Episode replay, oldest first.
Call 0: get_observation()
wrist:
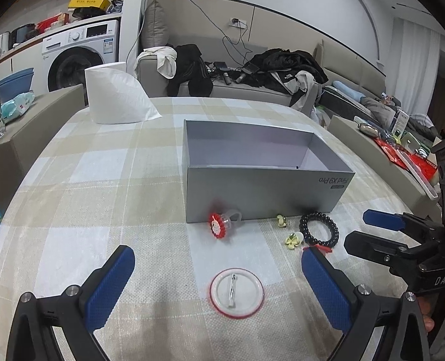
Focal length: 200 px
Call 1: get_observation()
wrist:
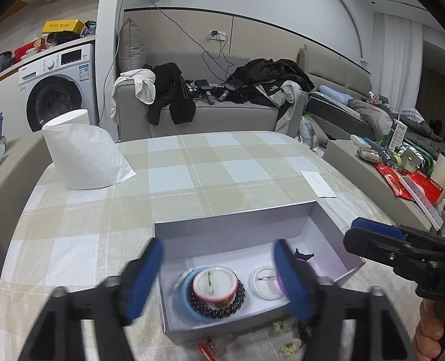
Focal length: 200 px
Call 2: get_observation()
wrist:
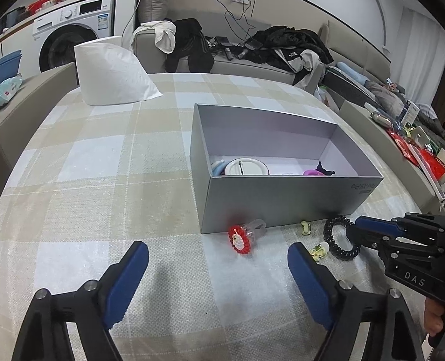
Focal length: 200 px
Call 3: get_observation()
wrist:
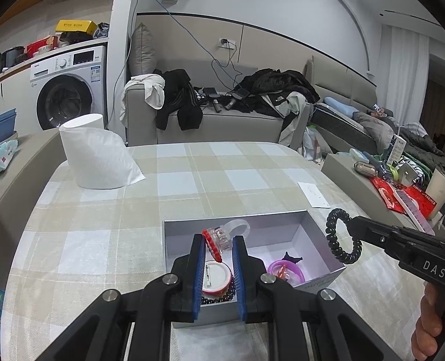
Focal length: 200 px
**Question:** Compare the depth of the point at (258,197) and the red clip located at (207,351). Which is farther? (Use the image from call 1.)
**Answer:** point at (258,197)

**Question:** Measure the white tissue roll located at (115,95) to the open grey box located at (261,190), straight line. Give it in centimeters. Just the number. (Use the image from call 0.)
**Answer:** 32.2

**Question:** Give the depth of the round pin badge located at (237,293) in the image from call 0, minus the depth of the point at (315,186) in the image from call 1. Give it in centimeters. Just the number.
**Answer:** -22.5

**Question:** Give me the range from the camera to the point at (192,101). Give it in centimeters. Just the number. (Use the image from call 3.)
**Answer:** 124.9

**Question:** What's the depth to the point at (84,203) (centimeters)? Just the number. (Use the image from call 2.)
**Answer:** 14.6

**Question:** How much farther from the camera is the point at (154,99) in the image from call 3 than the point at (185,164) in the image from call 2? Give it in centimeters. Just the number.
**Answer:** 79.3

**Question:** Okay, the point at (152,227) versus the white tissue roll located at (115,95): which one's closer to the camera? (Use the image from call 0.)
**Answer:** point at (152,227)

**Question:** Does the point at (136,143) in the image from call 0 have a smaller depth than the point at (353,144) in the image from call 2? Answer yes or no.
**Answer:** No.

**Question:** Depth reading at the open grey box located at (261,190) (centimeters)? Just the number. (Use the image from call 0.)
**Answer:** 17.0

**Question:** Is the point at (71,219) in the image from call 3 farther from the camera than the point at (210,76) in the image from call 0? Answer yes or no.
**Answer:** No.

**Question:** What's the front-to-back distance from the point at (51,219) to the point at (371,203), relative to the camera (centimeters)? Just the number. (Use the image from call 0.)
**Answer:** 11.4

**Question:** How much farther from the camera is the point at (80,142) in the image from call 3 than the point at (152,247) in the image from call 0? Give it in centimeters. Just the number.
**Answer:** 11.6

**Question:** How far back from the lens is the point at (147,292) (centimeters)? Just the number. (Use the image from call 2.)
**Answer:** 10.9

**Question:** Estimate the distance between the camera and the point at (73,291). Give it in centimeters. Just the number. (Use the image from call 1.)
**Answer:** 13.8

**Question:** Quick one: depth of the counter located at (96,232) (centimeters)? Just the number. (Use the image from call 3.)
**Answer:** 23.2

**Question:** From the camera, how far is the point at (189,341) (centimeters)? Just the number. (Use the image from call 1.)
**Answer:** 11.6

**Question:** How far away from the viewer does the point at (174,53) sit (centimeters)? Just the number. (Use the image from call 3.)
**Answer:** 142.8

